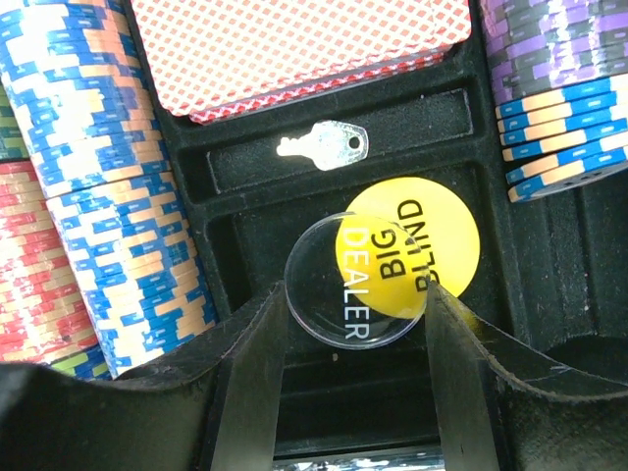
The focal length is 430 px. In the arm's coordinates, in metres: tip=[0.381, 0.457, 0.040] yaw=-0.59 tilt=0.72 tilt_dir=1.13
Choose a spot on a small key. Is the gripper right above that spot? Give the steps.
Small key: at (334, 144)
Going straight down, the gripper lands at: (357, 313)
Gap right in the picture: about -0.008 m
Gap up in the picture: about 0.059 m
Picture right, in the arm's axes = (cos(yaw), sin(yaw)) = (cos(-0.59), sin(-0.59)) = (0.831, -0.556)
Picture up, in the arm's axes = (-sin(yaw), cos(yaw)) = (0.556, 0.831)
Move = gap right * picture right + gap up * picture up = -0.008 * (0.831, -0.556) + 0.059 * (0.556, 0.831) = (0.026, 0.053) m
Target = tip + move = (0.381, 0.457) + (0.026, 0.053) = (0.407, 0.510) m
Length of the move = sqrt(0.026^2 + 0.053^2) = 0.059 m
Lined up (within 0.02 m)? 0.059 >= 0.02, so no
